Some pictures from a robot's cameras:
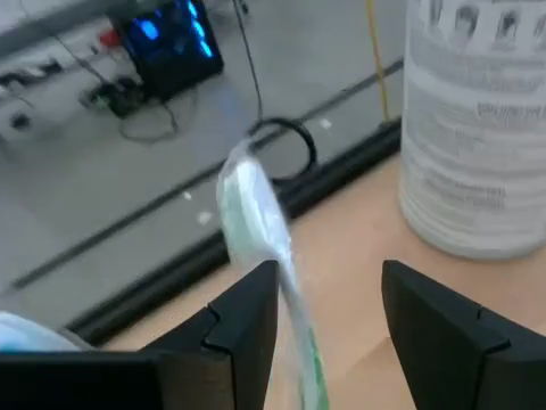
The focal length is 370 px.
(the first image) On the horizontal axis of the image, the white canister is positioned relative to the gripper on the right.
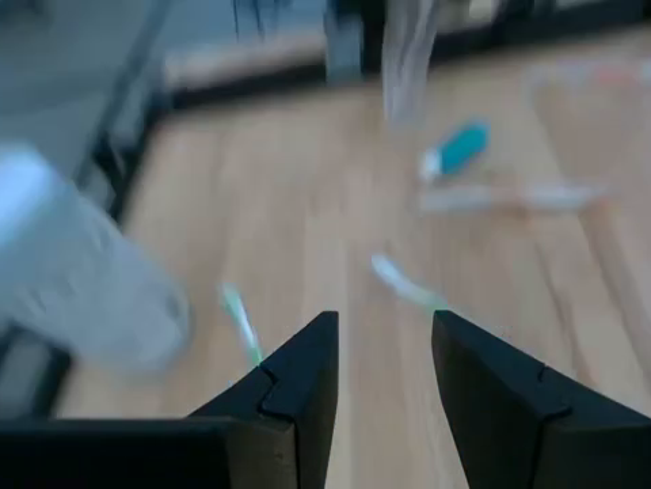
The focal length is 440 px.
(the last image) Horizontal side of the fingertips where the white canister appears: left
